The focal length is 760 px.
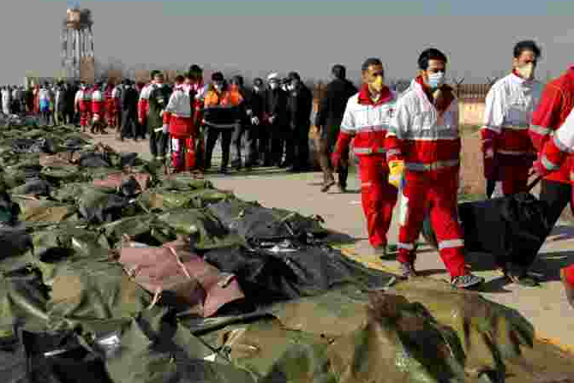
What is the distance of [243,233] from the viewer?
22.8 ft

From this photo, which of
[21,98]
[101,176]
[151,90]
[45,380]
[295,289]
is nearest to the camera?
[45,380]

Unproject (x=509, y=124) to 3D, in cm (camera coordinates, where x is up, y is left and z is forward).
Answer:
(60, -201, 681)

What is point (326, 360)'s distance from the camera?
382 cm

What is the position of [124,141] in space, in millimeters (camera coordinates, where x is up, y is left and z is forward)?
(1369, 4466, 21326)

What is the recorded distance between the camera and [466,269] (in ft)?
19.4

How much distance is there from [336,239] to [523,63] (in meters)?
2.56

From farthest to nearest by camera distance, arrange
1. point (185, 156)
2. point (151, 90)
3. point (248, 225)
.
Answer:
point (151, 90)
point (185, 156)
point (248, 225)

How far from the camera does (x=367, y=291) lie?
4.99 meters

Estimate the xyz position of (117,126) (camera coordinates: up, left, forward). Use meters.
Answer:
(2.08, 5.39, 24.73)

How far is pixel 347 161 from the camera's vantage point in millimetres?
11207

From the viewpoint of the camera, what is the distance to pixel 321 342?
13.0 ft

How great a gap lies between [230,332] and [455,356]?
1.26m

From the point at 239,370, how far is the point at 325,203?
6.46 m

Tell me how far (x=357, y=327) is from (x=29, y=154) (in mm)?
9751

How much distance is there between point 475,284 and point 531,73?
83.8 inches

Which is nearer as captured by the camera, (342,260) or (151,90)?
(342,260)

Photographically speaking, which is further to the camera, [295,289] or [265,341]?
[295,289]

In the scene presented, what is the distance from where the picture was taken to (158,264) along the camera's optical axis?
5201 mm

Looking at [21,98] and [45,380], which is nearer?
[45,380]

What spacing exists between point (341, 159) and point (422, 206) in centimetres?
502

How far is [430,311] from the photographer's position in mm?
4246

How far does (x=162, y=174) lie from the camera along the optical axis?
12423mm
